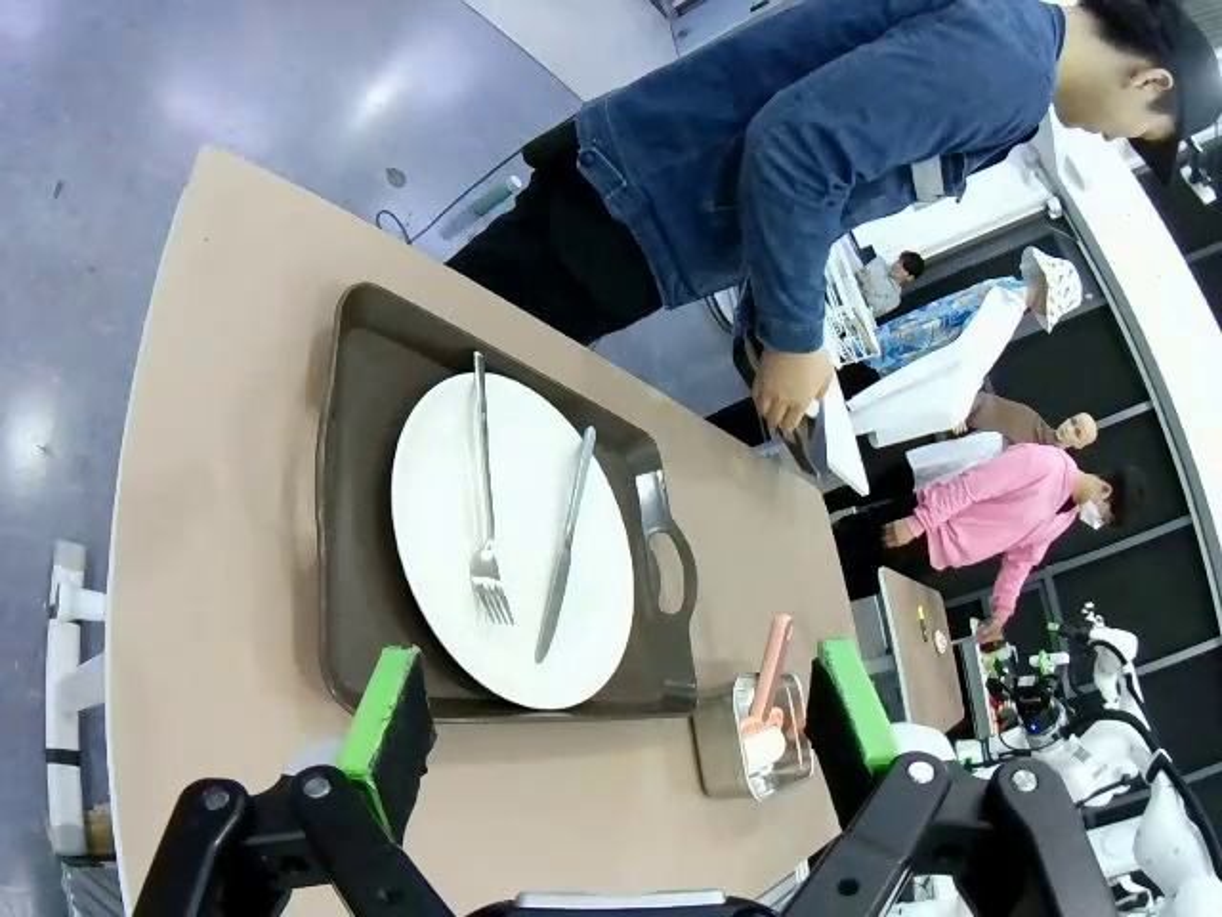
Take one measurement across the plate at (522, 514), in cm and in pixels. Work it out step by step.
True size: about 25.1 cm
Opposite edges: (446, 379), (576, 703)
Size in the image = sqrt((576 - 446)^2 + (703 - 379)^2) = 349 px
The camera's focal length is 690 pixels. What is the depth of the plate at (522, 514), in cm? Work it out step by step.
Depth = focal length * true size / size in the image = 690 * 25.1 / 349 = 49.6 cm
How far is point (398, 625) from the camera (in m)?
0.403
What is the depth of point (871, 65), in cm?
54.3
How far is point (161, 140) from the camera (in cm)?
132.7
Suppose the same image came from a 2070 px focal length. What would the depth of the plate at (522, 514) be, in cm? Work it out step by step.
Depth = focal length * true size / size in the image = 2070 * 25.1 / 349 = 148.9 cm
